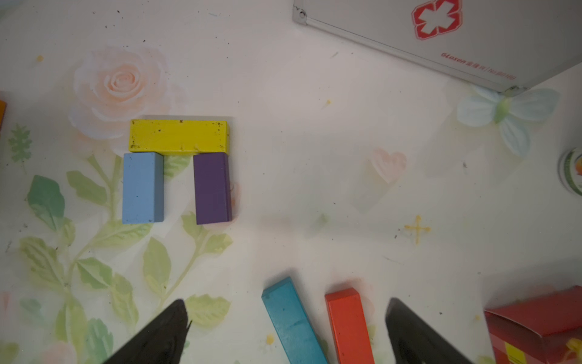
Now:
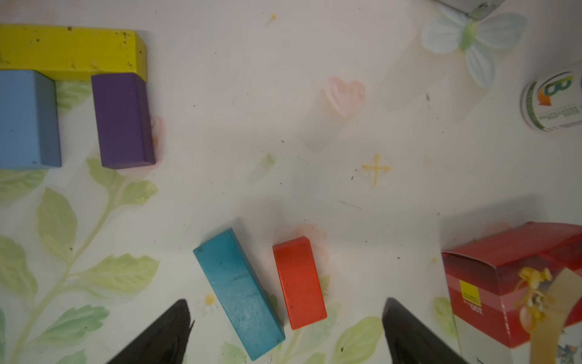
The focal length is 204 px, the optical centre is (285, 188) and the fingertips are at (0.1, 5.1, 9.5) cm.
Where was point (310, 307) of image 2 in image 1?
[359, 354]
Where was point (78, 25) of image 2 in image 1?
[185, 115]
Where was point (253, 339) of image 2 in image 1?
out of view
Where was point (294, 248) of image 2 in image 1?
[344, 298]
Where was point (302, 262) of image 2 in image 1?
[352, 312]
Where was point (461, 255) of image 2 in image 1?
[505, 317]
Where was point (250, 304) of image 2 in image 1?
[307, 348]
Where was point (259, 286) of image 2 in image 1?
[314, 331]
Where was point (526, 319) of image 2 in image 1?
out of view
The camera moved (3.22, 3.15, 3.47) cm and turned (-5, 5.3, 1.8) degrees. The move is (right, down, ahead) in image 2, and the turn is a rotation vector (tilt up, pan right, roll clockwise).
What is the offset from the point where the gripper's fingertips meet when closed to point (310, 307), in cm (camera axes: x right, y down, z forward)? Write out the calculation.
In image 1: (359, 354)
Lens distortion: small
Without the rotation = (359, 354) rotated by (5, -5.3, -1.8) degrees = (339, 320)
Parallax in x = 339 − 310 = 29 px
Pixels from centre = 339 − 285 = 54 px
Depth = (focal length × move right − pixels from centre × move ahead) / parallax = (204 × 3.22 − 54 × 3.47) / 29 = (656.88 − 187.38) / 29 = 469.5 / 29 = 16.2 cm
Right of the camera ≈ 2.0 cm
Down from the camera ≈ 8.7 cm
Offset = (right, down, depth) − fingertips = (2.0, 8.7, 16.2) − (0.1, 5.1, 9.5) = (1.9, 3.6, 6.7) cm
Between the fingers? no
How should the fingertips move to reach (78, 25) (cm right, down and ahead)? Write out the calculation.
In image 1: (185, 115)
Lens distortion: small
Without the rotation = (185, 115) rotated by (5, -5.3, -1.8) degrees = (153, 93)
Parallax in x = 153 − 78 = 75 px
Pixels from centre = 153 − 285 = -132 px
Depth = (focal length × move right − pixels from centre × move ahead) / parallax = (204 × 3.22 − (-132) × 3.47) / 75 = (656.88 − (-458.04)) / 75 = 1114.92 / 75 = 14.9 cm
Right of the camera ≈ -15.1 cm
Down from the camera ≈ -11.2 cm
Offset = (right, down, depth) − fingertips = (-15.1, -11.2, 14.9) − (0.1, 5.1, 9.5) = (-15.2, -16.3, 5.4) cm
Between the fingers? no
